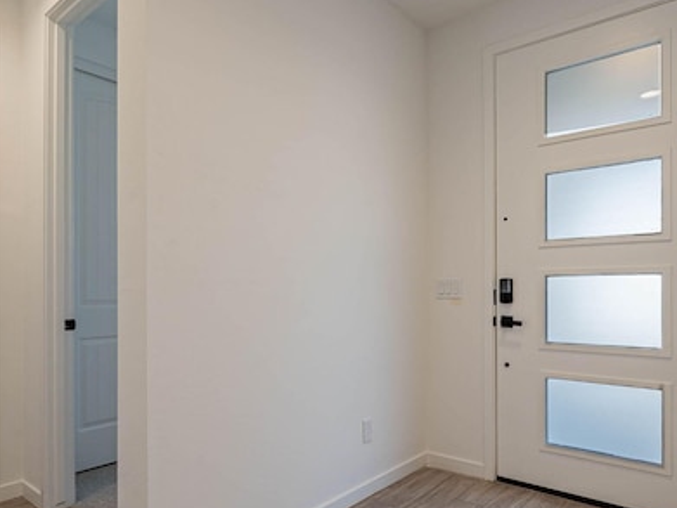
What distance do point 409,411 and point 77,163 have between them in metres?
2.60

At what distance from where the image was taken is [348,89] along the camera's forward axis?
2.74 m

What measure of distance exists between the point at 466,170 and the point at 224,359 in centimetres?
198

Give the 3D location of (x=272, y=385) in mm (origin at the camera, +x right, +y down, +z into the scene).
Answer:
(-297, 591, 2187)

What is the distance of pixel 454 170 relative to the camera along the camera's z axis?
10.6 feet

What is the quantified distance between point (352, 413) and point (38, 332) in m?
1.69

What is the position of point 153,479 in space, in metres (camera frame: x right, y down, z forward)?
(-0.66, 0.80, 1.69)

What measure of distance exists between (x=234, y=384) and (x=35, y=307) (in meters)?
1.28

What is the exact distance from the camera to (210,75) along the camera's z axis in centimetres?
200

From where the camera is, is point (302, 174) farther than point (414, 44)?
No

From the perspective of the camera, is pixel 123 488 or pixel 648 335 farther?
pixel 648 335

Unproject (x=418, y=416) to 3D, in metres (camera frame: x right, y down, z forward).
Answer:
(0.51, 1.06, 3.18)

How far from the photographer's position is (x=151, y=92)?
70.4 inches

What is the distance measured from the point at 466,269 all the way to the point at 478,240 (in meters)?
0.20

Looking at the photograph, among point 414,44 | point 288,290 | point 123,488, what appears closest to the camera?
point 123,488

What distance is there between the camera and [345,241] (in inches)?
105

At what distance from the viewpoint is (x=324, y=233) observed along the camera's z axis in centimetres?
252

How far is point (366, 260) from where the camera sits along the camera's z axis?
2.80 m

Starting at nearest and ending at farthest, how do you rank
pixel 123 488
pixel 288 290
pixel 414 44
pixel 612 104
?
pixel 123 488 → pixel 288 290 → pixel 612 104 → pixel 414 44

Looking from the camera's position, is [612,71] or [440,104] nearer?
[612,71]

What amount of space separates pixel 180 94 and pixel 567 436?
2598 mm

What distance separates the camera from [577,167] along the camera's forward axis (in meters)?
2.77

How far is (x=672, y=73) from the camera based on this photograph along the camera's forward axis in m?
2.55
